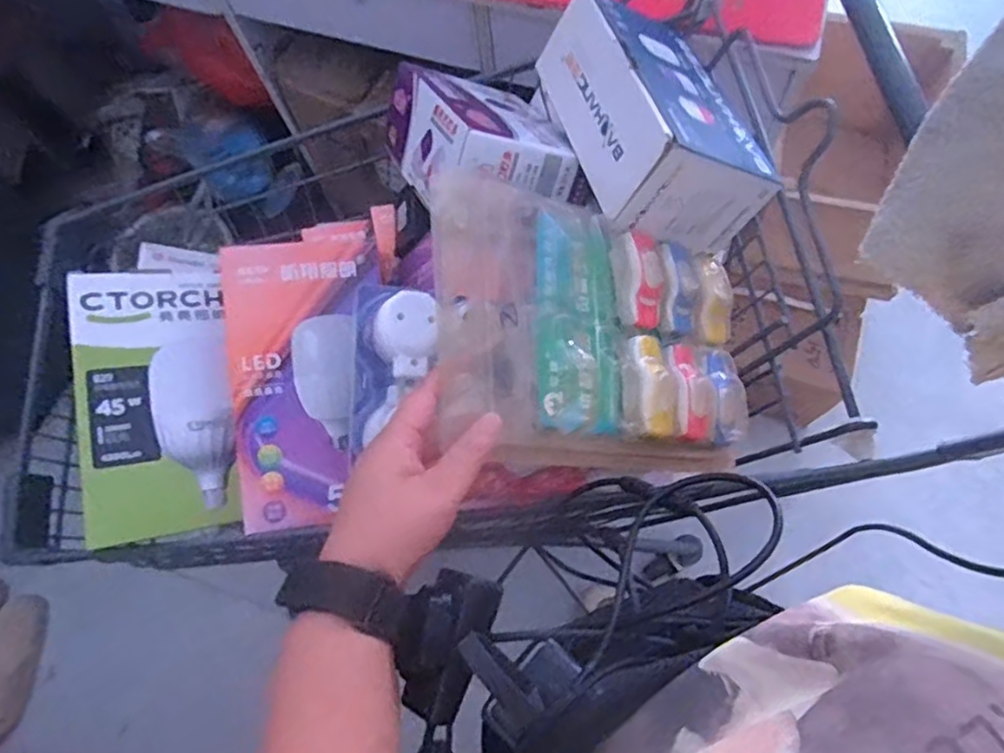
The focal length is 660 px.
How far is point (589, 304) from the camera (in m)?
0.46
